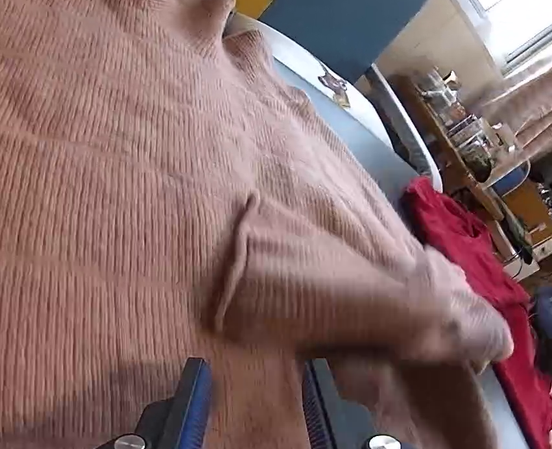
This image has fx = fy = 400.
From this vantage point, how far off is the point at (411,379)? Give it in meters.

0.210 meters

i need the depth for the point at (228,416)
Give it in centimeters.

13.4 centimeters

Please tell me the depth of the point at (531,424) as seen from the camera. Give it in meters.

0.440 meters

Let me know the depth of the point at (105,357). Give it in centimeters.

11.5 centimeters

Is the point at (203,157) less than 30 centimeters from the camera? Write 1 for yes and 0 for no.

1

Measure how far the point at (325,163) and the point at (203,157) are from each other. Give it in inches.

5.5 inches

